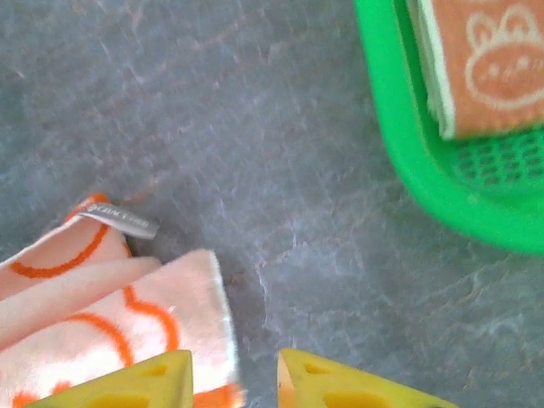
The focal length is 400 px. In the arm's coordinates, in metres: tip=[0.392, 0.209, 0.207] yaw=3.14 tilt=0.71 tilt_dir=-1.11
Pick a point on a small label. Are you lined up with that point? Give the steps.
Small label: pixel (119, 221)
Spot straight below the gripper: (333, 315)
Offset right in the picture ~ -0.157 m
Offset up in the picture ~ 0.071 m
Picture right, in the arm's axes = (cos(yaw), sin(yaw)) = (cos(3.14), sin(3.14)) = (-1.000, 0.002)
Picture up, in the arm's axes = (-sin(yaw), cos(yaw)) = (-0.002, -1.000)
Move = offset right * picture right + offset up * picture up = -0.157 * (-1.000, 0.002) + 0.071 * (-0.002, -1.000) = (0.157, -0.071) m
Goal = tip + move = (0.392, 0.209) + (0.157, -0.071) = (0.549, 0.138) m
Distance to move = sqrt(0.157**2 + (-0.071)**2) = 0.172 m
Lined up (within 0.02 m)? 0.172 >= 0.02, so no
